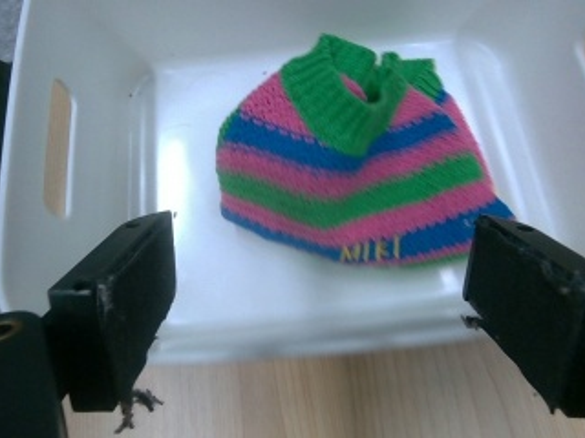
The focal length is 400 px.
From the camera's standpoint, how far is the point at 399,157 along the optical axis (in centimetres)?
22.0

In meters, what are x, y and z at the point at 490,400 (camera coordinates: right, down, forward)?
(0.105, 0.096, 0.212)

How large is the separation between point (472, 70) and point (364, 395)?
21.8 centimetres

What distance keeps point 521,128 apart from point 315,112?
15.1cm

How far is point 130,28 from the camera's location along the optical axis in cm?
23.5

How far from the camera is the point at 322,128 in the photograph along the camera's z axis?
0.185 metres

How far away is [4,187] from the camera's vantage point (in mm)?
148

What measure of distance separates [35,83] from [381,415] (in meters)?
0.233

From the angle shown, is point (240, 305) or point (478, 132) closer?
point (240, 305)

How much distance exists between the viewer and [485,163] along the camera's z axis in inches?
9.03

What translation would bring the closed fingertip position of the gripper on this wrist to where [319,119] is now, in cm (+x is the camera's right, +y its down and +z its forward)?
(0.7, -5.3, 7.2)

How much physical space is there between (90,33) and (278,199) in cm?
14.1

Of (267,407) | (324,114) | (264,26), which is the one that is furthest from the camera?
(264,26)

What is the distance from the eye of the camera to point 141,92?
0.868ft

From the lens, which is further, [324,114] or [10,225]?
[324,114]

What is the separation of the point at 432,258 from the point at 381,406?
0.083 meters

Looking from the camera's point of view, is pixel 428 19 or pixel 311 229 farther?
pixel 428 19

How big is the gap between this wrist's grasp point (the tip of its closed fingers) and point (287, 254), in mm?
122

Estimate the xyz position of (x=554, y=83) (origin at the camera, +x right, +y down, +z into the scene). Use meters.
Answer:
(0.151, -0.079, 0.232)

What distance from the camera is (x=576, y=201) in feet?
0.729

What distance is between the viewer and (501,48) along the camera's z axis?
0.264m

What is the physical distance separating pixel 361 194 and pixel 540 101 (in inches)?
5.17

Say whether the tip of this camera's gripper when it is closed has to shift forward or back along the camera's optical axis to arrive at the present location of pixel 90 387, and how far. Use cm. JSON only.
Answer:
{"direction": "back", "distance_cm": 4.4}

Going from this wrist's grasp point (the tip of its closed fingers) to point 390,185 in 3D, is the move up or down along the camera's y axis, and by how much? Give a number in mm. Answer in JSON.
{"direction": "up", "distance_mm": 25}

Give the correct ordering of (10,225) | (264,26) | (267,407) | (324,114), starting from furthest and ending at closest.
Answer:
(264,26)
(267,407)
(324,114)
(10,225)

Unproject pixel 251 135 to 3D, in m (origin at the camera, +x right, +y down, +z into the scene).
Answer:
(-0.020, -0.040, 0.189)

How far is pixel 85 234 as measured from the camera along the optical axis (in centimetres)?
19.4
